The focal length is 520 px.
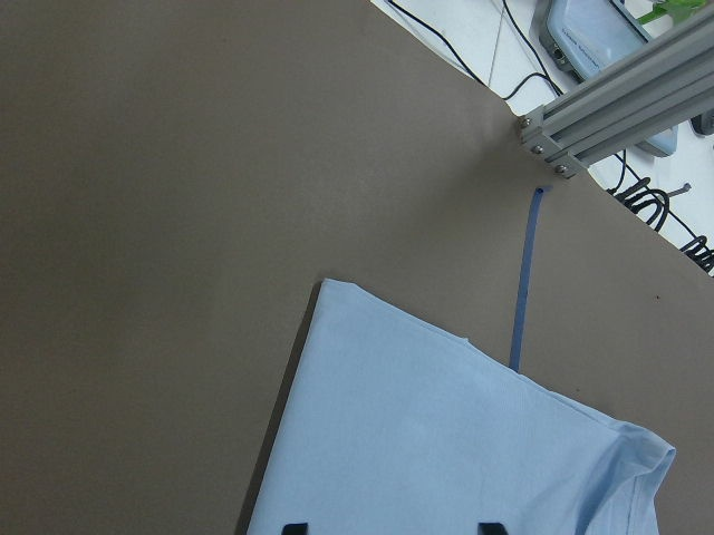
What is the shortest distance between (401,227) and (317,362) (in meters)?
0.116

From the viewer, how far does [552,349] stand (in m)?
0.412

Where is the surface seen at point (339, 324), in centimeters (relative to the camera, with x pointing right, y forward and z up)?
(-1.1, 31.1, -3.3)

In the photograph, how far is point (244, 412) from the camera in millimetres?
268

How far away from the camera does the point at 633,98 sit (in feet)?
1.263

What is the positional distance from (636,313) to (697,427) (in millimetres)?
129

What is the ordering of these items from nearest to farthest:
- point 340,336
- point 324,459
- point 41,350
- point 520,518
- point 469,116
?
point 41,350 → point 324,459 → point 340,336 → point 520,518 → point 469,116

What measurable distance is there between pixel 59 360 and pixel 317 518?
0.492 feet

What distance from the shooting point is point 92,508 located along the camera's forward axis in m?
0.221

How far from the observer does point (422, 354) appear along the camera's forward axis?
33.9 cm

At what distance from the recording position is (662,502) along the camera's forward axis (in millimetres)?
438

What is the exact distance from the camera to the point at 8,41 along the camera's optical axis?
252mm

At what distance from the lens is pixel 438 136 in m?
0.404

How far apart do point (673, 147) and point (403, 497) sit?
2.494 feet

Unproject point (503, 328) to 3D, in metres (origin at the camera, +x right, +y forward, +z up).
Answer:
(0.109, 0.388, -0.043)

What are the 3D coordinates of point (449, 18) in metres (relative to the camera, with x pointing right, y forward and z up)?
(0.111, 0.628, 0.306)

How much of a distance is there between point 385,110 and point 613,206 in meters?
0.277

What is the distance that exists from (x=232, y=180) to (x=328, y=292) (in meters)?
0.086

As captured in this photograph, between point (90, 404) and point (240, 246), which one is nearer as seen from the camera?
point (90, 404)

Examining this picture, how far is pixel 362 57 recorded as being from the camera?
1.249 ft

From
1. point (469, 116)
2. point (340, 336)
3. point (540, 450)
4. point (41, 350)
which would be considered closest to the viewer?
point (41, 350)

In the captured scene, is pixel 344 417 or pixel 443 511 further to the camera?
pixel 443 511
